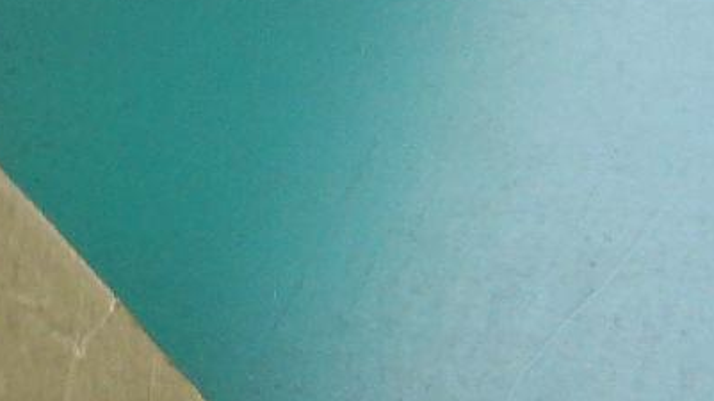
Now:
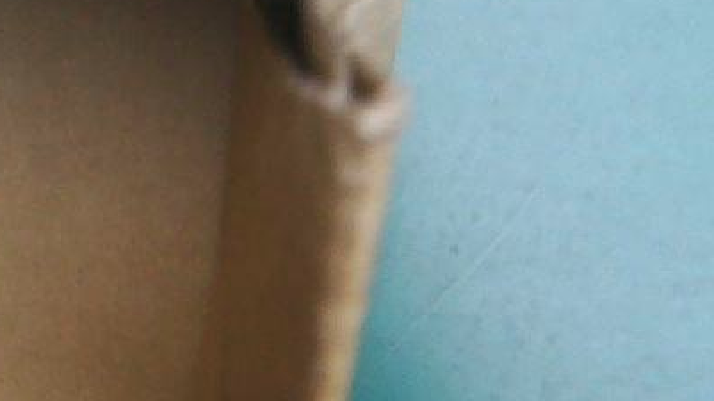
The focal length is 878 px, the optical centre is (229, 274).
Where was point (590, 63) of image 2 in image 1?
[680, 141]
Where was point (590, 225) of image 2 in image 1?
[695, 258]
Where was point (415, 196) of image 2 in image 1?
[545, 241]
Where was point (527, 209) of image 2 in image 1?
[641, 248]
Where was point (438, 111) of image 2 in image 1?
[560, 179]
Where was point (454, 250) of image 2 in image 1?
[582, 280]
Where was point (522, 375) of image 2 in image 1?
[650, 378]
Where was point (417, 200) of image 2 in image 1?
[547, 244]
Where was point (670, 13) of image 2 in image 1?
out of view
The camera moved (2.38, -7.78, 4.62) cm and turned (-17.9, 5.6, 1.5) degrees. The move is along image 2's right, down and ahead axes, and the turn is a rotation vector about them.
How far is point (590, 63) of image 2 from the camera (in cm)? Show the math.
Same point in image 1: (680, 141)
Lens distortion: small
With the camera's turn undone = (680, 141) rotated by (17.9, -5.6, -1.5) degrees = (608, -162)
Disparity in y = -162 - 63 = -225 px
Pixels from centre = -162 - 274 = -436 px
Depth = (focal length · move down - pixels from centre · move ahead) / disparity = (878 · (-7.78) - (-436) · 4.62) / (-225) = (-6830.84 - (-2014.32)) / (-225) = -4816.52 / (-225) = 21.4 cm
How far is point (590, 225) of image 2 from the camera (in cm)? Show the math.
Same point in image 1: (695, 258)
Lens distortion: small
With the camera's turn undone = (695, 258) rotated by (17.9, -5.6, -1.5) degrees = (608, -32)
Disparity in y = -32 - 225 = -257 px
Pixels from centre = -32 - 274 = -306 px
Depth = (focal length · move down - pixels from centre · move ahead) / disparity = (878 · (-7.78) - (-306) · 4.62) / (-257) = (-6830.84 - (-1413.72)) / (-257) = -5417.12 / (-257) = 21.1 cm
